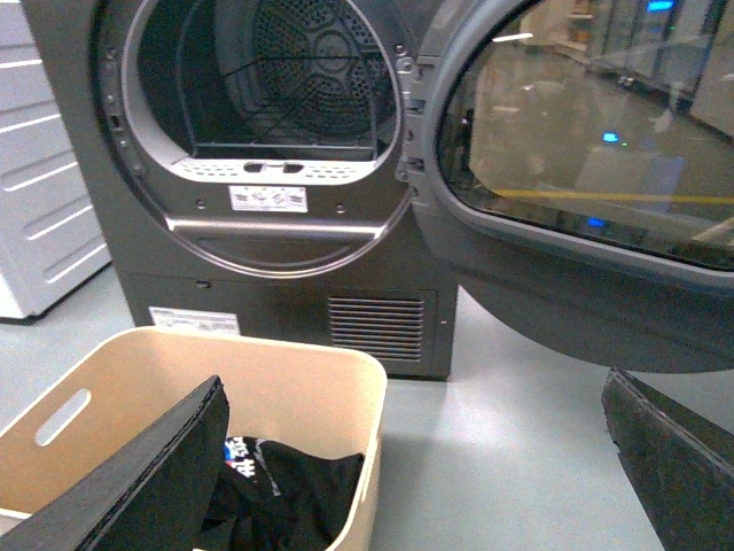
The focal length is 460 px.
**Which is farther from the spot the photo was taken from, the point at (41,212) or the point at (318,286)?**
That's the point at (41,212).

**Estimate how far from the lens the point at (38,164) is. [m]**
0.957 meters or so.

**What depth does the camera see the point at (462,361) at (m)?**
Approximately 0.868 meters.

